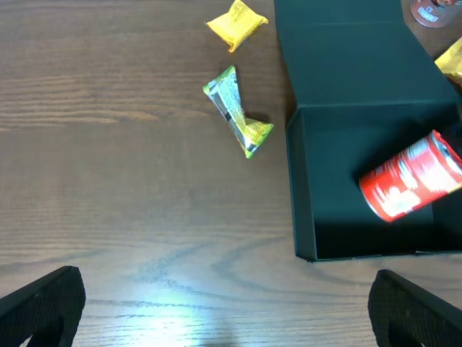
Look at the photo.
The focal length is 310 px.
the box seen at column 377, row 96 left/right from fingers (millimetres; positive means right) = 186
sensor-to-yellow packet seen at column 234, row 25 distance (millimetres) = 455
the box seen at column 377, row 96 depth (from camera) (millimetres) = 378
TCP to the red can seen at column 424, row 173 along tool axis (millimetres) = 234
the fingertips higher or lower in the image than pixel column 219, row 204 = lower
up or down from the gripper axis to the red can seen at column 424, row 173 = down
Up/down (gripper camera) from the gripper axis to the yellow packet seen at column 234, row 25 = up
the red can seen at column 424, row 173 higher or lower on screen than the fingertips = higher
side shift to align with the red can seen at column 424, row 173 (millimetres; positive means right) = 219
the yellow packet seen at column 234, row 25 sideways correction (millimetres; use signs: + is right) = 14
